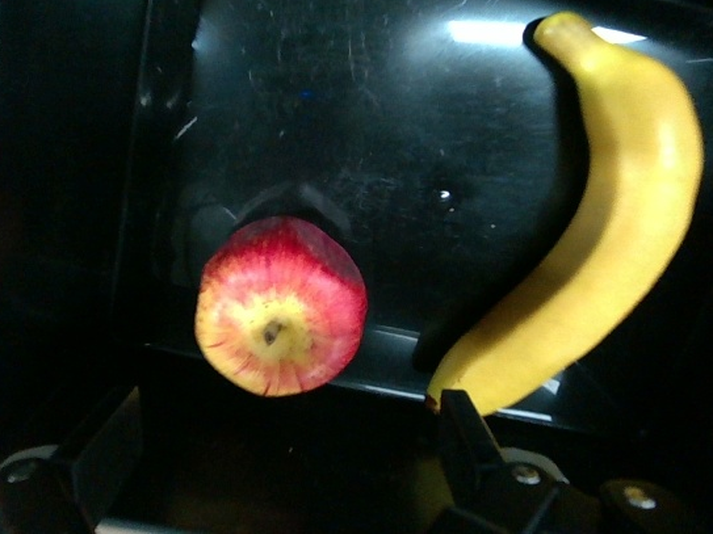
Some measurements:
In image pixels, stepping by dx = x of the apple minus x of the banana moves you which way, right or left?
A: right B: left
B: left

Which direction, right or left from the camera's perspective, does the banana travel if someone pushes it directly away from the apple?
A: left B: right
B: right

